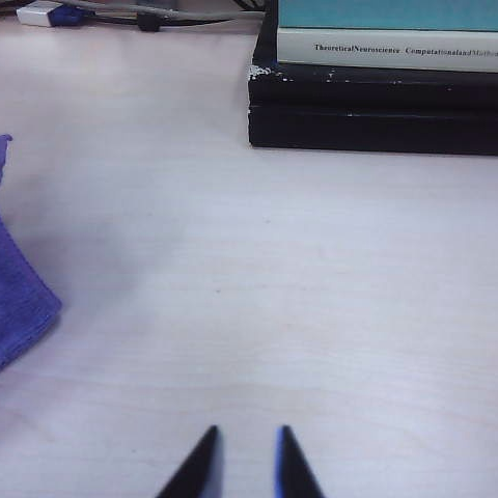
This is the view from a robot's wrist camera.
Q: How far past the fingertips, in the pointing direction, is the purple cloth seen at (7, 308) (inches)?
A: Approx. 3.8 in.
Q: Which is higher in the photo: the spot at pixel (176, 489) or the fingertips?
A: The fingertips.
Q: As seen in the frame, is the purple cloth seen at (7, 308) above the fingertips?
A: Yes.
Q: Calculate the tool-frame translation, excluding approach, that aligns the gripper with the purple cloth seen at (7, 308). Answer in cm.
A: Left by 11.7 cm, down by 4.9 cm.
